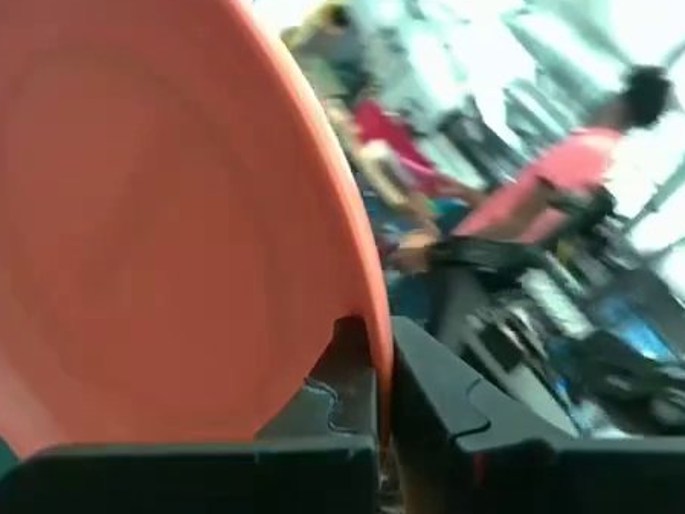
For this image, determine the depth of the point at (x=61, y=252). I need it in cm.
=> About 15.2cm.
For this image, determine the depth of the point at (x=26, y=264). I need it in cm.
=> About 15.9cm.
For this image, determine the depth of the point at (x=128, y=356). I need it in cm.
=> About 15.6cm.
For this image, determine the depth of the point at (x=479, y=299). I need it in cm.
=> About 56.9cm.
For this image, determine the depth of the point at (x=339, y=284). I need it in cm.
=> About 10.8cm.
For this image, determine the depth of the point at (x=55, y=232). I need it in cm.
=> About 15.0cm.
